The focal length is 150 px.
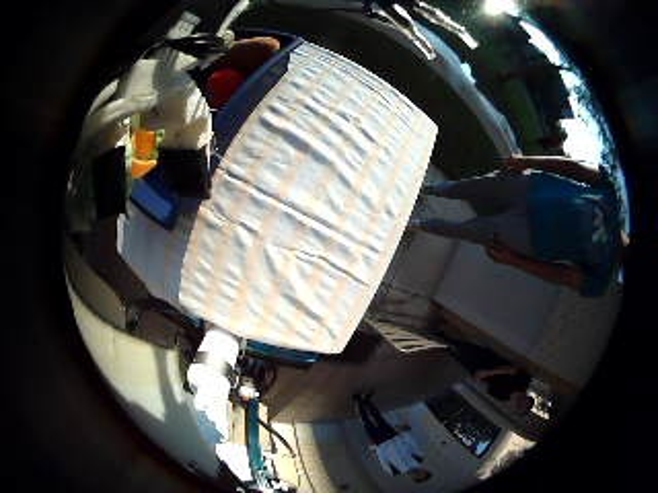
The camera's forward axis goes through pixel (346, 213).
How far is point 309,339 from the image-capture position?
12.32 inches

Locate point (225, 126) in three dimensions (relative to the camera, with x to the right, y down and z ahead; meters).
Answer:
(-0.171, -0.144, 0.159)

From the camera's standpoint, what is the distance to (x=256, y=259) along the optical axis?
26.4 cm

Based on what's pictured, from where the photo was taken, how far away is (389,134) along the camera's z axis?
0.33 m

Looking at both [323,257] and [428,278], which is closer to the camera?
[323,257]

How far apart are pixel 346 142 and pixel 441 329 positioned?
225.4cm

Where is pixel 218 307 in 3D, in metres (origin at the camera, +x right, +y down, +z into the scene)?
(-0.266, 0.171, 0.244)

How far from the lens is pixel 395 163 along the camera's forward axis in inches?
13.27

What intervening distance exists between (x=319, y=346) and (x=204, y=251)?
1.108 feet

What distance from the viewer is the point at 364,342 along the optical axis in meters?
0.70

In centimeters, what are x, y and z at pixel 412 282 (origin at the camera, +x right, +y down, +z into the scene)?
(63.0, 51.9, 132.0)

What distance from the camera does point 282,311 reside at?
288mm

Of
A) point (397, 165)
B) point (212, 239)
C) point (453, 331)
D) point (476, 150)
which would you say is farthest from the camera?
point (476, 150)

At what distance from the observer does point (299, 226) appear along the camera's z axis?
28.4cm

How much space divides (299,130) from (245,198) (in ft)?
0.54

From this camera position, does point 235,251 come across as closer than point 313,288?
Yes

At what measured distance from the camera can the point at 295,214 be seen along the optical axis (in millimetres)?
279

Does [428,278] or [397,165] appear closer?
[397,165]

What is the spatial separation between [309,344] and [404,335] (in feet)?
1.09

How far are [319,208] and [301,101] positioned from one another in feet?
0.76

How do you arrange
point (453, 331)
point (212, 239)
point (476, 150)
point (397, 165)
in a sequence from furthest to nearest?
point (476, 150)
point (453, 331)
point (397, 165)
point (212, 239)

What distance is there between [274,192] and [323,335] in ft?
1.12

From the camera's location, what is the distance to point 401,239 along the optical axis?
121.7 centimetres
